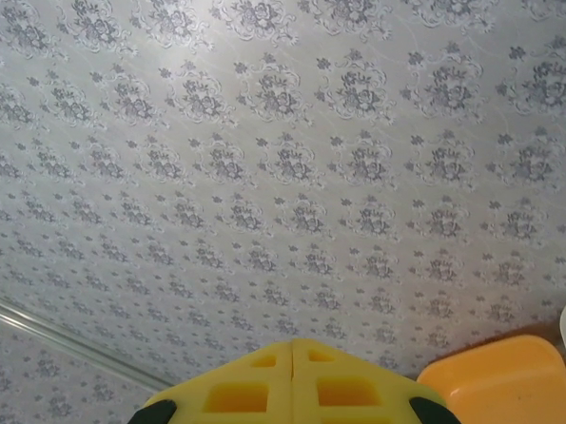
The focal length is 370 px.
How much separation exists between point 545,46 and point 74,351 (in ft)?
3.25

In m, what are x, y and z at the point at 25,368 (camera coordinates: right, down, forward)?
(-0.548, 0.333, 0.784)

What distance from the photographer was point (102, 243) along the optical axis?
2.036 feet

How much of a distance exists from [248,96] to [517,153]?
0.29 meters

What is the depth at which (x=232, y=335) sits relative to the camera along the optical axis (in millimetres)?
727

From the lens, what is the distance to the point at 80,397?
807mm

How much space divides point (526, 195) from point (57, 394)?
94.0cm

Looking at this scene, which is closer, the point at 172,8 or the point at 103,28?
the point at 172,8

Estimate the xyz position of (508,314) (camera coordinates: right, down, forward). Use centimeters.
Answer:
(33.6, 15.3, 54.3)

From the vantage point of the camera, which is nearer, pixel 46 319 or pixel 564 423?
pixel 564 423

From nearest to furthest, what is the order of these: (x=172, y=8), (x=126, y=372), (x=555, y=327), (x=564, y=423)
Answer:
(x=172, y=8)
(x=564, y=423)
(x=555, y=327)
(x=126, y=372)

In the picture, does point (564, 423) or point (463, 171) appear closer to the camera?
point (463, 171)

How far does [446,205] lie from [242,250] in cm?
29.4

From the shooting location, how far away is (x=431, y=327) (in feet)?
1.96

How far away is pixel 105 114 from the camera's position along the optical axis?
1.498ft

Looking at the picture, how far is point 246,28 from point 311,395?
0.37 meters

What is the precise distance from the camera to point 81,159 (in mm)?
509

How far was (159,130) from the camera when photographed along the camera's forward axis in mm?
457

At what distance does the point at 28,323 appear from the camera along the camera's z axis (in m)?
0.82

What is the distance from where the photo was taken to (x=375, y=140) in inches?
16.13

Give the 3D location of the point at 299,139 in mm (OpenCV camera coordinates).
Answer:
(19, -83, 427)

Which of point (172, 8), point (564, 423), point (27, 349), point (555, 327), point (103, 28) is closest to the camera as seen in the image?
point (172, 8)

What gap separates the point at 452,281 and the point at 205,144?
0.39 m
